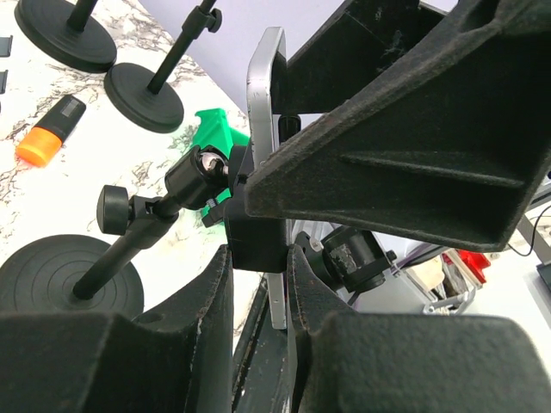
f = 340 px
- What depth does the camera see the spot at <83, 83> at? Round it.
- 41 centimeters
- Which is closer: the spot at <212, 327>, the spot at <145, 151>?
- the spot at <212, 327>
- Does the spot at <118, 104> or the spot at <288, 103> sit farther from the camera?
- the spot at <118, 104>
